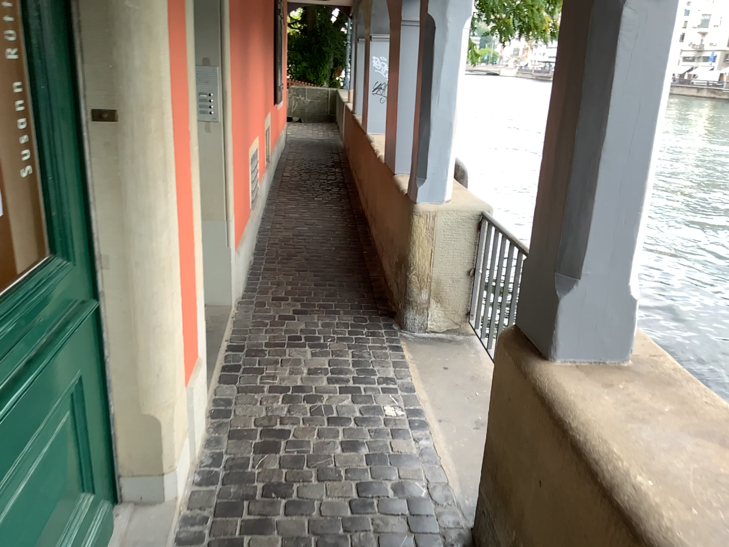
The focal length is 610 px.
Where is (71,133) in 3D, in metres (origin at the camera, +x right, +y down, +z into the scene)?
(-0.72, -0.35, 1.51)

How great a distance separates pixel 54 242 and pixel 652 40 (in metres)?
1.47

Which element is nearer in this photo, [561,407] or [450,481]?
[561,407]

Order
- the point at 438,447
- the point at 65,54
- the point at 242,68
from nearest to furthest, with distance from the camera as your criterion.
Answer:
the point at 65,54, the point at 438,447, the point at 242,68

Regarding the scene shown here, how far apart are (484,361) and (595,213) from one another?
1.89 m

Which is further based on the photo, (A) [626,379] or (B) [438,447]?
(B) [438,447]

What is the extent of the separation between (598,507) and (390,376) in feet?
6.12

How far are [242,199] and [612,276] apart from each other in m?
2.82

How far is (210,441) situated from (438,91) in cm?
202

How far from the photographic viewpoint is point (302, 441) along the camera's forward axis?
2424 mm

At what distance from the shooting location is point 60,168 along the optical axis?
4.89ft

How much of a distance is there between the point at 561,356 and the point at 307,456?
1.17m

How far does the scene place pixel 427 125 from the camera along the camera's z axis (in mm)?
3232

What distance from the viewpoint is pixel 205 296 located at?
2.85m

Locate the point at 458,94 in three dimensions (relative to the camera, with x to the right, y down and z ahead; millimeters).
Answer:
(521, -936, 3154)

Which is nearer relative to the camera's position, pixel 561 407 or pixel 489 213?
pixel 561 407

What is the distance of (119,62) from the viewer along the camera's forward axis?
1.57 metres

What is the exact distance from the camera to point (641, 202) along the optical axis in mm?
1465

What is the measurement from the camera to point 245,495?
210 centimetres

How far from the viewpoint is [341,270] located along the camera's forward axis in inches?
175

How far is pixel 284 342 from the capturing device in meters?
3.28

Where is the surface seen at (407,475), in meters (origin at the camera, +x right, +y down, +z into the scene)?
(0.18, 0.75, 2.26)

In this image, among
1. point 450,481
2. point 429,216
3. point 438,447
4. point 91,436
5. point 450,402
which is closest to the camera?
point 91,436
